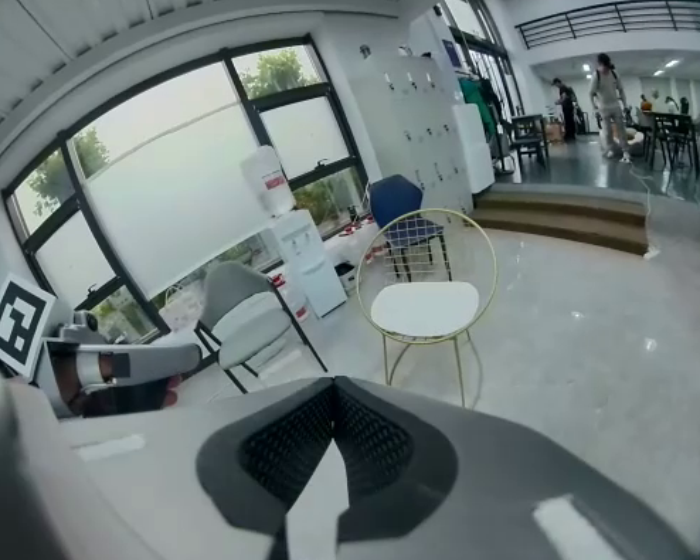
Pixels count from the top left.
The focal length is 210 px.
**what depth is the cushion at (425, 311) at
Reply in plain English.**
Maybe 76cm.

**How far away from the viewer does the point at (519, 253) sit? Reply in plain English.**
151cm or so.

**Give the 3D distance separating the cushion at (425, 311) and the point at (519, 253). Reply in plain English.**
I get 138cm.

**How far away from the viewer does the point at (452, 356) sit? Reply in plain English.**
The point at (452, 356) sits about 105cm away.

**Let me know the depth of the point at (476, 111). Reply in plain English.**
Around 189cm.

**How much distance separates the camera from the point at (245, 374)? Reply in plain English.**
Its depth is about 143cm.

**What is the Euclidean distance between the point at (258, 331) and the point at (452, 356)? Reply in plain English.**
I get 104cm.

